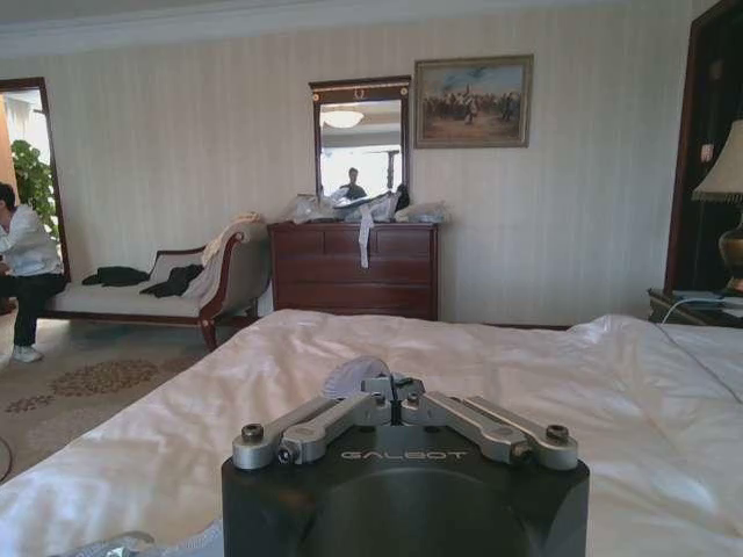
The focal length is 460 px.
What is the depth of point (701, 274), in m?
3.001
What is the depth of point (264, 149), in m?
3.597
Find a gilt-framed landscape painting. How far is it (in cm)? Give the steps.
Position in the image: (473, 100)
Edges: (415, 101), (528, 101)
Apparent size = 528 - 415 = 113 px
Physical size ≈ 79.6 cm
Depth = focal length · physical size / apparent size = 460 · 79.6 / 113 = 324.0 cm
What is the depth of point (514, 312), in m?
3.444
